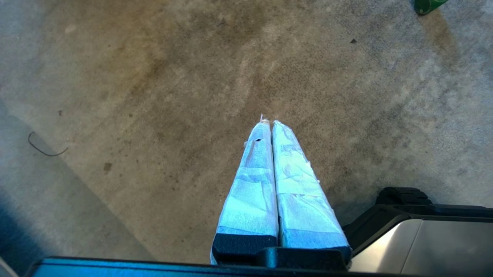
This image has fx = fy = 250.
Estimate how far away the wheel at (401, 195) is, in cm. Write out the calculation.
Physical span ≈ 9.8 cm
Opposite edges: (378, 195), (426, 195)
Apparent span = 426 - 378 = 48 px
Depth = focal length × physical span / apparent span = 250 × 9.8 / 48 = 51.0 cm
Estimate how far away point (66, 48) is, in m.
0.595
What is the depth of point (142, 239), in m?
0.608
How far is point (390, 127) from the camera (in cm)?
59.4
